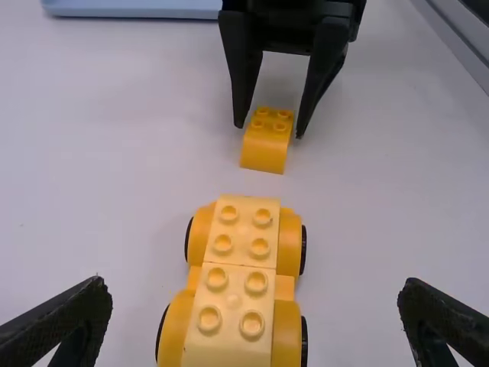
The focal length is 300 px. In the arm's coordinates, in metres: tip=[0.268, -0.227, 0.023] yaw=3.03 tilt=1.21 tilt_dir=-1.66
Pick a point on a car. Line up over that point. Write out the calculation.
Car: at (241, 267)
Spot straight below the gripper: (256, 319)
Gap right in the image ≈ -0.005 m
Gap up in the image ≈ 0.022 m
Image right, in the arm's axes = (cos(yaw), sin(yaw)) = (cos(3.03), sin(3.03)) = (-0.994, 0.111)
Image up, in the arm's axes = (-sin(yaw), cos(yaw)) = (-0.111, -0.994)
Move = gap right · image right + gap up · image up = -0.005 · (-0.994, 0.111) + 0.022 · (-0.111, -0.994) = (0.003, -0.022) m
New position = tip + move = (0.268, -0.227) + (0.003, -0.022) = (0.271, -0.249) m
Distance to move = √(0.003² + (-0.022)²) = 0.022 m
Lined up before moving (within 0.02 m)? 0.022 ≥ 0.02, so no
